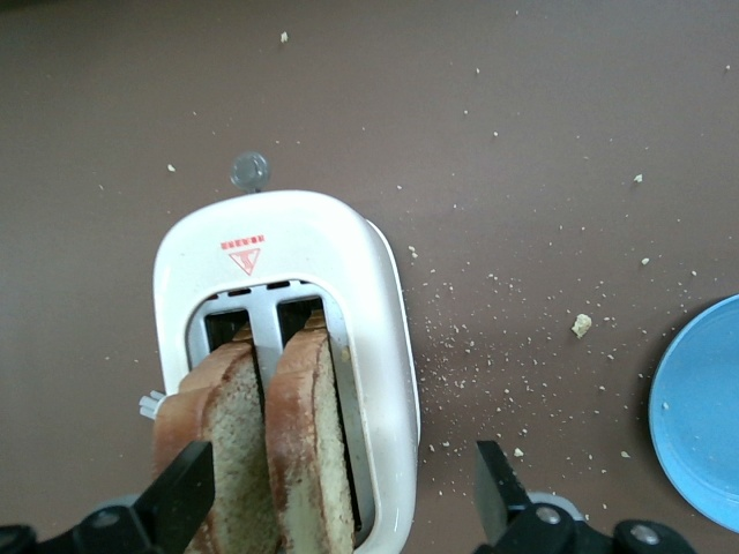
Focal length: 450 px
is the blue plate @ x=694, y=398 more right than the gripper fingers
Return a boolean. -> True
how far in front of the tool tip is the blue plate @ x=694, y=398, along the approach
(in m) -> About 0.197m
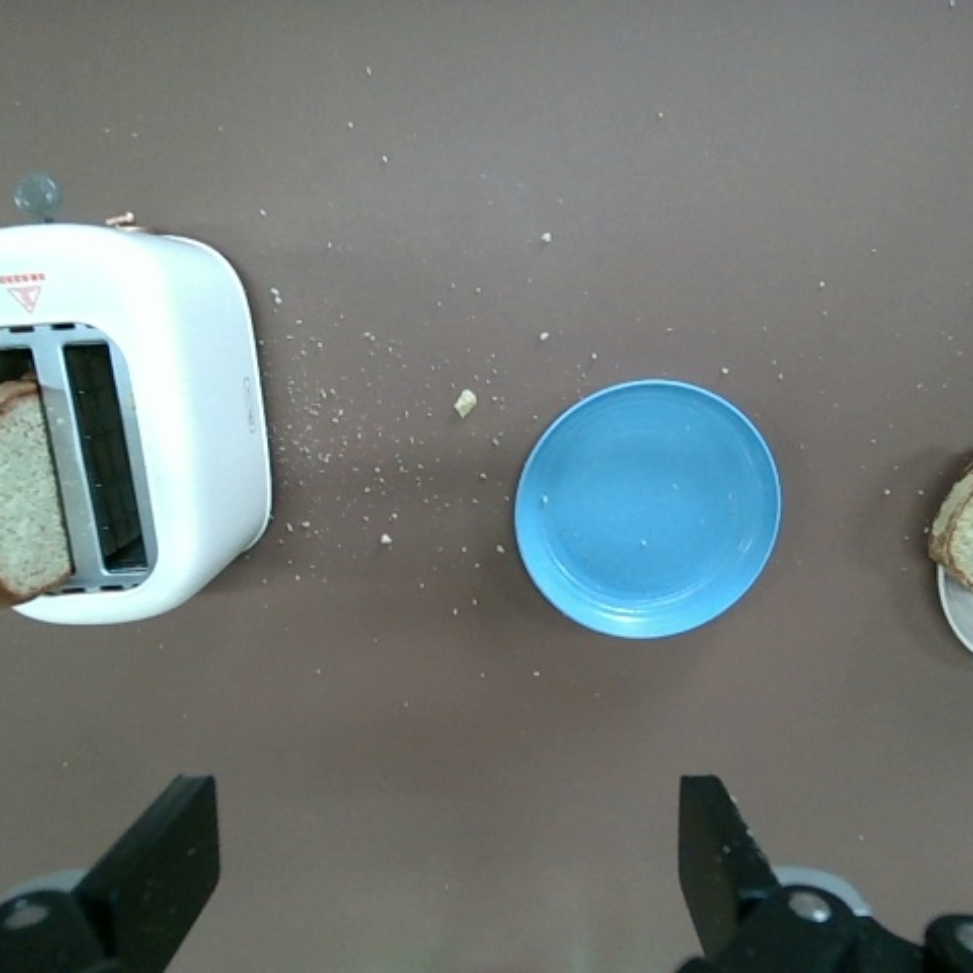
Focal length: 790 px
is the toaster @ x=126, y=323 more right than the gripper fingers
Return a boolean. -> False
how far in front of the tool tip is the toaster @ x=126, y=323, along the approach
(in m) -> About 0.259m
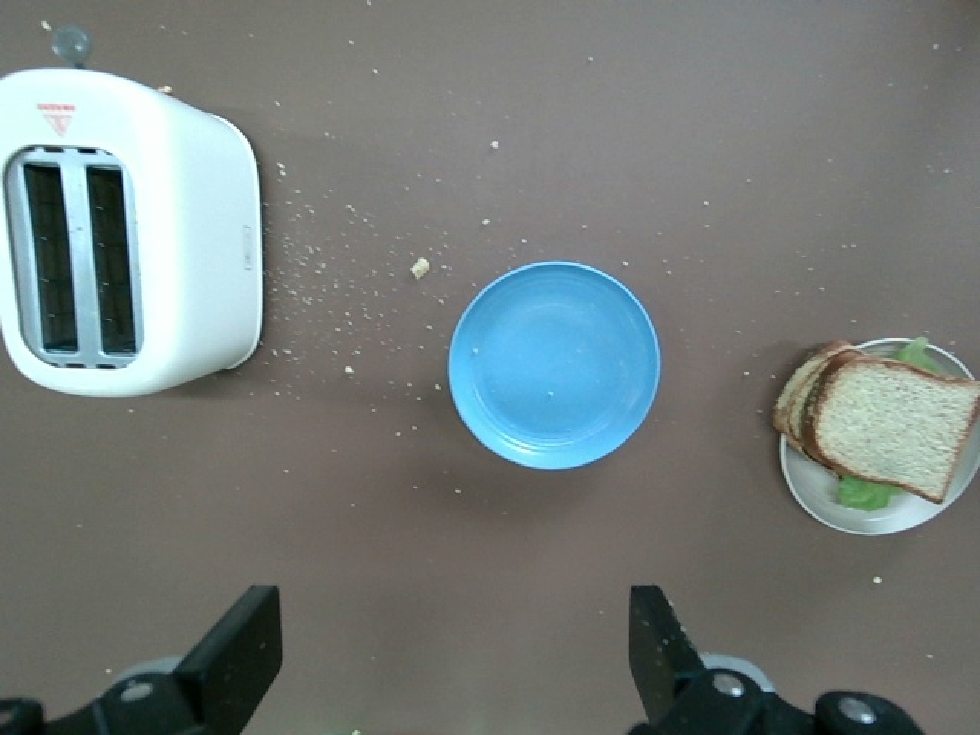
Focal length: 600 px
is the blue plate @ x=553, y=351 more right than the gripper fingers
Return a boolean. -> True
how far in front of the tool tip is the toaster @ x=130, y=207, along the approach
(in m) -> About 0.245m
